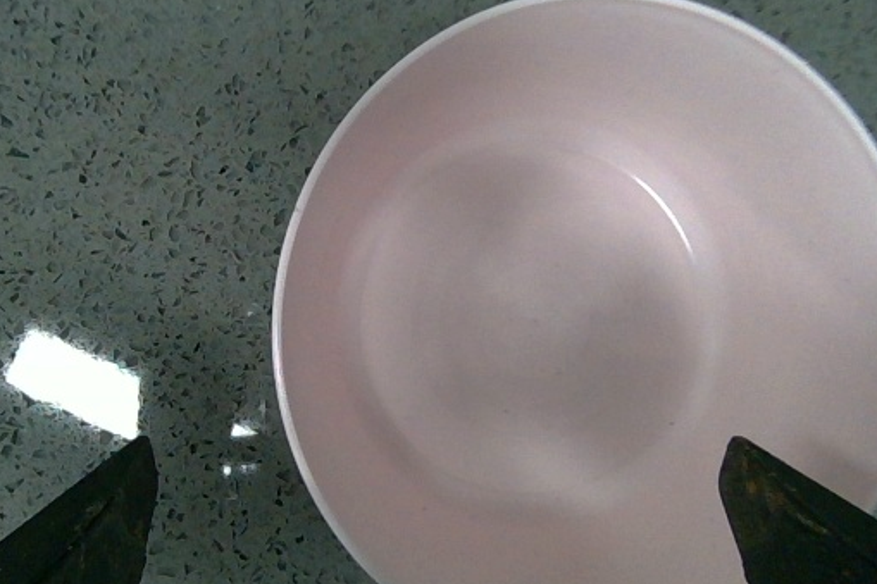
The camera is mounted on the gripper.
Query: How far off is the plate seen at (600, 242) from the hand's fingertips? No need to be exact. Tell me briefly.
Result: The distance separating the plate seen at (600, 242) from the fingertips is 3 in.
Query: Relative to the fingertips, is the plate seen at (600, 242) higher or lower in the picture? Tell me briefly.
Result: In the picture, the plate seen at (600, 242) appears higher than the fingertips.
